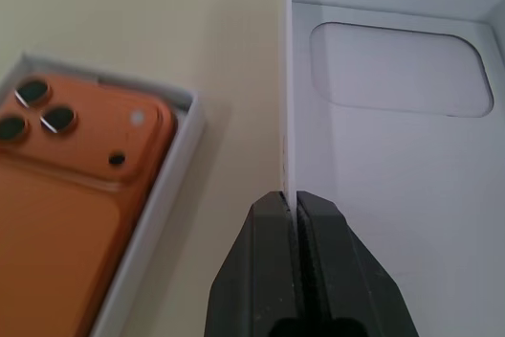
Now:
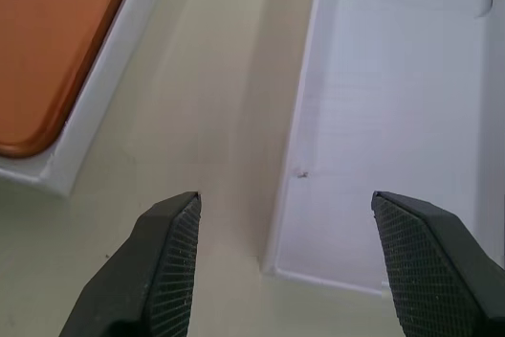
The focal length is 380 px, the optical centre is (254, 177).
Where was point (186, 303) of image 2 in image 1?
on the gripper
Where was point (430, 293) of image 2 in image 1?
on the gripper
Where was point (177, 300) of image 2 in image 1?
on the gripper
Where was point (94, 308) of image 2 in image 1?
on the gripper
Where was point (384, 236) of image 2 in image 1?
on the gripper
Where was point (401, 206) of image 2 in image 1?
on the gripper
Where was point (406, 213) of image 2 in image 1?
on the gripper
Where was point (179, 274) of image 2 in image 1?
on the gripper
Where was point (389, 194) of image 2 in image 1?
on the gripper
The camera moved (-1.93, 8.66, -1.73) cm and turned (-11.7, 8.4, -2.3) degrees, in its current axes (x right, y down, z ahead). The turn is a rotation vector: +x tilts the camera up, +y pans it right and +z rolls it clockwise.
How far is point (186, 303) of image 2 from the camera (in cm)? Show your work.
Match in image 1: it moves with the camera, so can't triangulate
Depth by eye ~ 8.0 cm
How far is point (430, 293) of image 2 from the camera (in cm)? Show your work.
Match in image 1: it moves with the camera, so can't triangulate
Depth by eye ~ 7.1 cm
